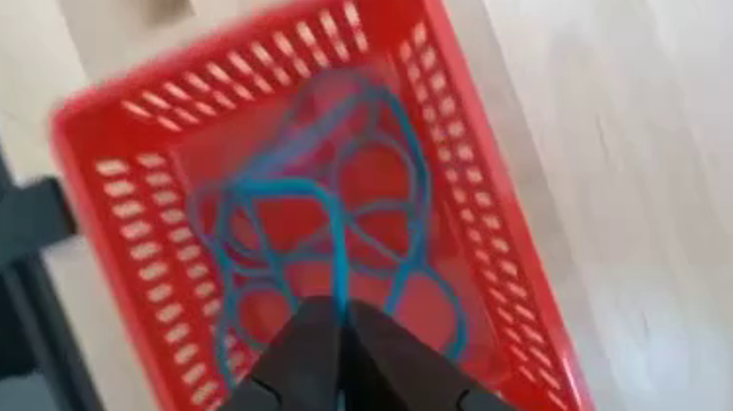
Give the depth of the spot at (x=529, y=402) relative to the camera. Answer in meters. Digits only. 0.21
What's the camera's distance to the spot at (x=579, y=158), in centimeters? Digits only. 22
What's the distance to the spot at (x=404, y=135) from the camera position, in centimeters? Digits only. 22
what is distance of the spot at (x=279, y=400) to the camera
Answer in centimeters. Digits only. 7
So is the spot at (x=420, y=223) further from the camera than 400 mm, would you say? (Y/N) N
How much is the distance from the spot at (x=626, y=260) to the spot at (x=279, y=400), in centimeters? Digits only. 18
